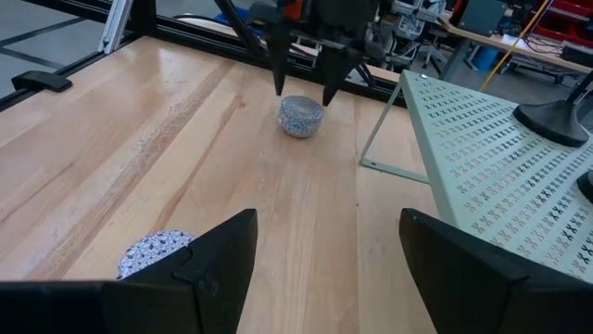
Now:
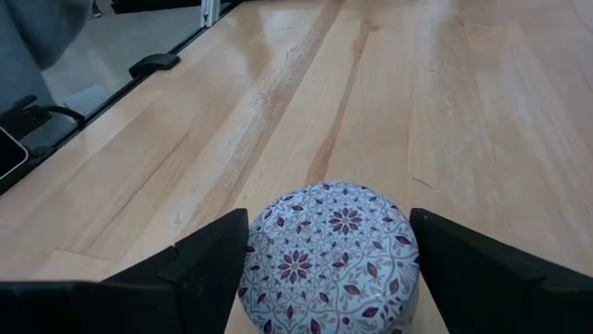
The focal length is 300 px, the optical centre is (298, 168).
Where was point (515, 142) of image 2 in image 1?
[285, 211]
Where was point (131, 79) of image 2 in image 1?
[13, 90]
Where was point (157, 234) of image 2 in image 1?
[37, 241]
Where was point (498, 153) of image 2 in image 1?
[274, 216]
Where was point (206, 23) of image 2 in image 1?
[104, 49]
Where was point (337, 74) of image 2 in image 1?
[203, 138]
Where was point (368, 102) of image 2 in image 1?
[216, 167]
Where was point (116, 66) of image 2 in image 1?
out of view
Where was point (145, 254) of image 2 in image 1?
[25, 255]
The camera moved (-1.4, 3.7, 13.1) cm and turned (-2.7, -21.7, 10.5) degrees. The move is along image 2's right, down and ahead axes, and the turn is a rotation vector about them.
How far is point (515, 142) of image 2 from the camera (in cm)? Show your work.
Same point in image 1: (285, 211)
Lens distortion: small
With the camera's turn undone = (285, 211) rotated by (2.7, 21.7, -10.5) degrees = (409, 190)
Shift in x = 409 - 515 = -106 px
Pixels from centre = 409 - 298 = 111 px
Depth = (focal length * move right - pixels from centre * move ahead) / shift = (300 * (-1.4) - 111 * 13.1) / (-106) = (-420 - 1454.1) / (-106) = -1874.1 / (-106) = 17.7 cm
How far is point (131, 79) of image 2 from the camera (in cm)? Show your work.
Same point in image 1: (13, 90)
Lens distortion: small
With the camera's turn undone = (13, 90) rotated by (2.7, 21.7, -10.5) degrees = (168, 127)
Shift in y = 127 - 79 = 48 px
Pixels from centre = 127 - 168 = -41 px
Depth = (focal length * move down - pixels from centre * move ahead) / shift = (300 * 3.7 - (-41) * 13.1) / 48 = (1110 - (-537.1)) / 48 = 1647.1 / 48 = 34.3 cm
